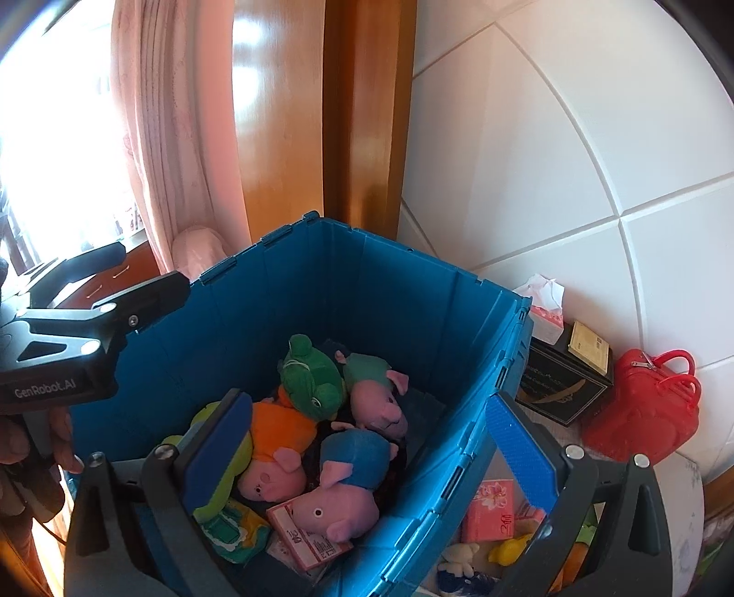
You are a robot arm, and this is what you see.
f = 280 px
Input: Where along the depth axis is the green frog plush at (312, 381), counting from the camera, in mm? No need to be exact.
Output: 398
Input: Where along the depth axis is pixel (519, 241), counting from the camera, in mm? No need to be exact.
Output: 490
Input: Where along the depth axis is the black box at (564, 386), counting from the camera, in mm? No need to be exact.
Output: 446
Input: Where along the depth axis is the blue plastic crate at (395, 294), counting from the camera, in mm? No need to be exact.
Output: 479
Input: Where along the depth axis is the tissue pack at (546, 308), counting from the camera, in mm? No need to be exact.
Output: 427
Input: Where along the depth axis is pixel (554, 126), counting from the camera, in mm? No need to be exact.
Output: 321
